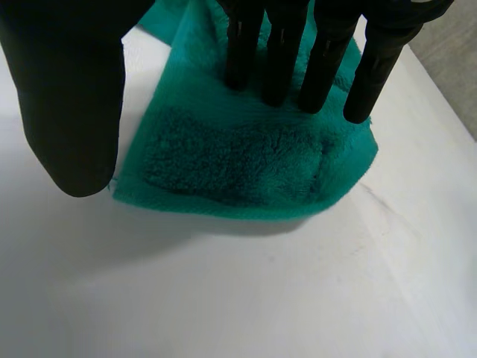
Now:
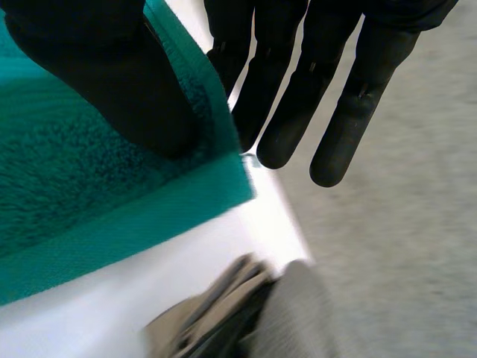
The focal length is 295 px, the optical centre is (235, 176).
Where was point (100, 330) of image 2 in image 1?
out of view
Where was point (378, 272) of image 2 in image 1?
out of view
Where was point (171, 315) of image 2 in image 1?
out of view
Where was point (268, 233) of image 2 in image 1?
out of view
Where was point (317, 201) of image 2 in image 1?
out of view
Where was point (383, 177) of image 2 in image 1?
out of view
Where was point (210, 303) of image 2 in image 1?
out of view
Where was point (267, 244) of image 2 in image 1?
out of view
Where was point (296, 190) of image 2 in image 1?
out of view
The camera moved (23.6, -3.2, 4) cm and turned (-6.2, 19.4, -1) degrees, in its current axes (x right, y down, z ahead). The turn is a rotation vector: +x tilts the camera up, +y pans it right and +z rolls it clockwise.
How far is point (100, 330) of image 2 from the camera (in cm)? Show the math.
Same point in image 1: out of view, so can't triangulate
Estimated depth ≈ 26.6 cm
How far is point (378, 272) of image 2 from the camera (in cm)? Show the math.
Same point in image 1: out of view, so can't triangulate
Estimated depth ≈ 61.8 cm
